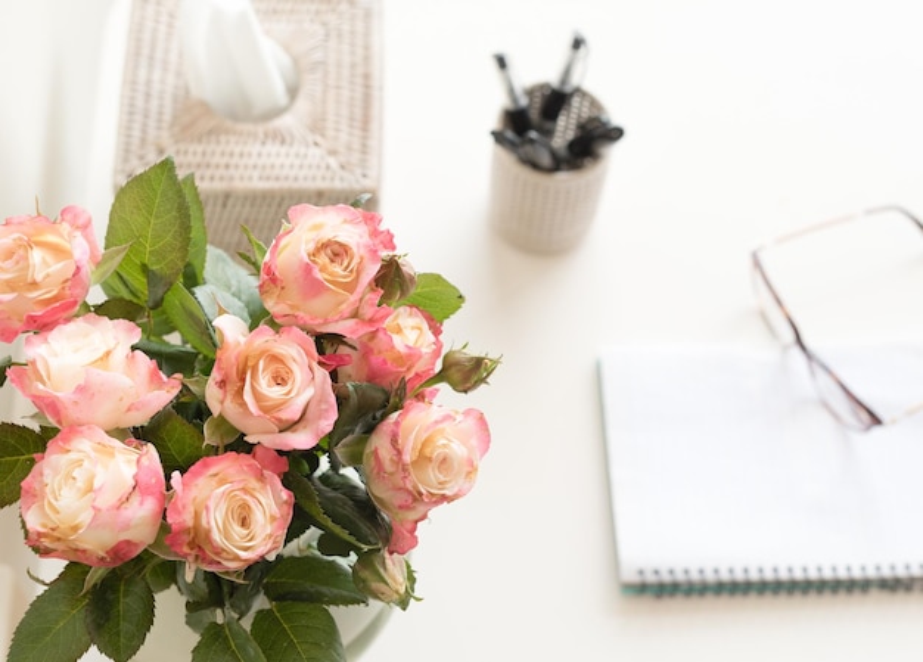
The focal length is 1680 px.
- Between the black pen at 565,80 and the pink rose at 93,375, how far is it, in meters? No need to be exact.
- Best guess: 0.44 meters.
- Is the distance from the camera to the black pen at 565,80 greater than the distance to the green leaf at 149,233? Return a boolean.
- true
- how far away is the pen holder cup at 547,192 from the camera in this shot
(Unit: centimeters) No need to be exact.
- I'd say 100 centimeters.
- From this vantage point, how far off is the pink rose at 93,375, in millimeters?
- That's 647 millimeters.
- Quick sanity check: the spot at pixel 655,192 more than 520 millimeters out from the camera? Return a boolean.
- true
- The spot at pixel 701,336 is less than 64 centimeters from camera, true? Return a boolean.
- false
